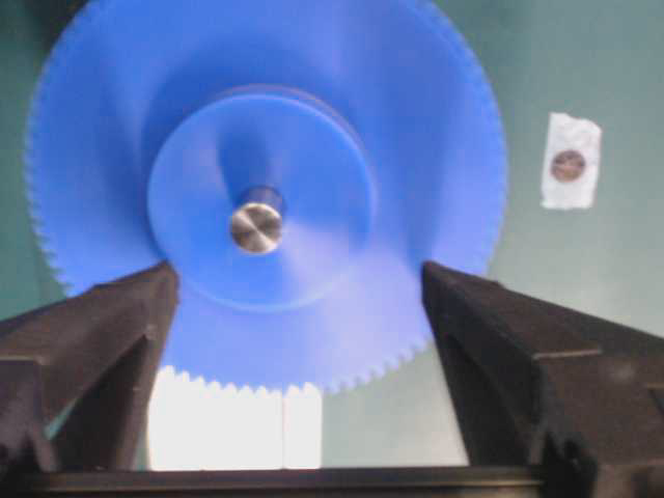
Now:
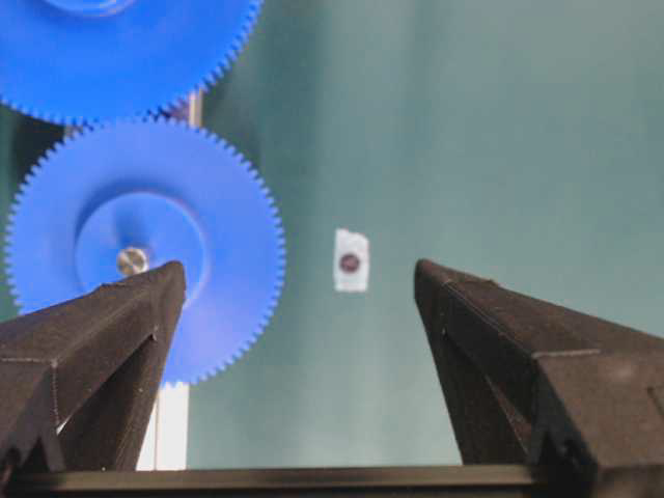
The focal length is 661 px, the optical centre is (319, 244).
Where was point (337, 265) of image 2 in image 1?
[548, 170]
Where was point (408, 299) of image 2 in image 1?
[654, 217]
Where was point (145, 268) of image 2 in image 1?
[281, 241]
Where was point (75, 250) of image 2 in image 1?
[145, 196]
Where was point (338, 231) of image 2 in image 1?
[553, 119]
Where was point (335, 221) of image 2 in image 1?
[548, 103]
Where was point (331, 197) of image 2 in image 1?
[545, 60]
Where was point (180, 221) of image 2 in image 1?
[329, 141]
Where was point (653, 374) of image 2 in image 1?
on the gripper
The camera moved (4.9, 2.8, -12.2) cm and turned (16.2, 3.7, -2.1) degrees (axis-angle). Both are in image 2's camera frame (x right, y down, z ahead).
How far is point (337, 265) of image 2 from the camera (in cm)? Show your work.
Match in image 1: (548, 170)
Lens distortion: small
Without the rotation = (548, 170) rotated by (-16.2, -3.7, 2.1) degrees = (502, 366)
Disparity in x = 502 − 337 = 165 px
Pixels from centre = 502 − 319 = 183 px
Depth = (focal length × move right − pixels from centre × move ahead) ÷ disparity = (661 × 4.9 − 183 × (-12.2)) ÷ 165 = (3238.9 − (-2232.6)) ÷ 165 = 5471.5 ÷ 165 = 33.2 cm
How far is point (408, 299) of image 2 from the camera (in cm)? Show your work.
Match in image 1: (654, 217)
Lens distortion: small
Without the rotation = (654, 217) rotated by (-16.2, -3.7, 2.1) degrees = (609, 417)
Disparity in x = 609 − 408 = 201 px
Pixels from centre = 609 − 319 = 290 px
Depth = (focal length × move right − pixels from centre × move ahead) ÷ disparity = (661 × 4.9 − 290 × (-12.2)) ÷ 201 = (3238.9 − (-3538)) ÷ 201 = 6776.9 ÷ 201 = 33.7 cm
